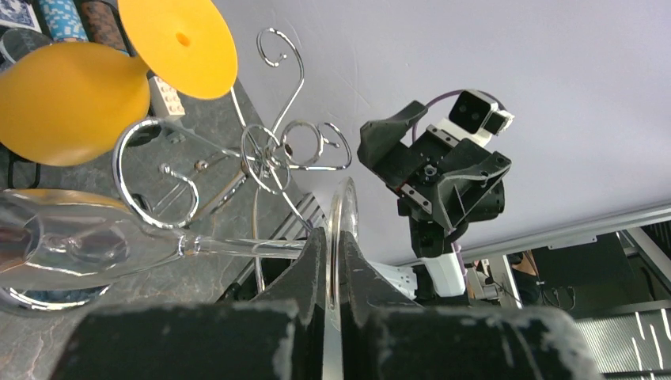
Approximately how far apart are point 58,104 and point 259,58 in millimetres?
657

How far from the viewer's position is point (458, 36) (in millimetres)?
683

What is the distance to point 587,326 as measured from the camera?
366.8 cm

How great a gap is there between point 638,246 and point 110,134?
4929 mm

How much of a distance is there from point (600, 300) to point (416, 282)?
4180 mm

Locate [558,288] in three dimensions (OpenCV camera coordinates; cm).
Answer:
(60.5, 27.1, 94.2)

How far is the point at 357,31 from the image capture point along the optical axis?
733 mm

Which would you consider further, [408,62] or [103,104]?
[408,62]

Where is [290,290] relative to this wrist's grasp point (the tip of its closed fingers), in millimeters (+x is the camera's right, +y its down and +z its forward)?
(-10, 5, -69)

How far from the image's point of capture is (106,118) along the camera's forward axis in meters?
0.23

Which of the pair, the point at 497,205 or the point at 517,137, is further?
the point at 517,137

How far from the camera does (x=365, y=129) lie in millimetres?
326

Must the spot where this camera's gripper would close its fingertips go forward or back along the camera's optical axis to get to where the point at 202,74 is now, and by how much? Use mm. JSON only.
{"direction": "forward", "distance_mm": 50}

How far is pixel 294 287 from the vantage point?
0.272ft

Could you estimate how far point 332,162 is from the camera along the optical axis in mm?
886

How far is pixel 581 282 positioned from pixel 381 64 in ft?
2.55

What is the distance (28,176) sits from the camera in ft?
1.27

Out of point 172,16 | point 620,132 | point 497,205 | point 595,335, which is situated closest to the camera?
point 172,16

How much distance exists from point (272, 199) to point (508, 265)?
2.328 feet

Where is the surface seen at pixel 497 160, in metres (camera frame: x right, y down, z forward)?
(0.165, -0.032, 0.358)

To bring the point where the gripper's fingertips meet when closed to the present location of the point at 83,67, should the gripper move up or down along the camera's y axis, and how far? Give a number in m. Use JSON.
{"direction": "up", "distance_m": 0.096}

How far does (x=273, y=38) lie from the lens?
2.577 feet

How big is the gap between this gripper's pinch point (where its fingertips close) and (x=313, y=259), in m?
0.05

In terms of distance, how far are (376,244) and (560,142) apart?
0.51m

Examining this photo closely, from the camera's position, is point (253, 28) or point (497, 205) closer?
point (497, 205)

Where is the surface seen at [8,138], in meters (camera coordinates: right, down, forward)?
(-0.234, -0.037, 0.238)

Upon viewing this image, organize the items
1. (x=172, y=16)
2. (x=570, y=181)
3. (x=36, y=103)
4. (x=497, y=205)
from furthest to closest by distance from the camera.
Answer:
(x=570, y=181) → (x=497, y=205) → (x=36, y=103) → (x=172, y=16)
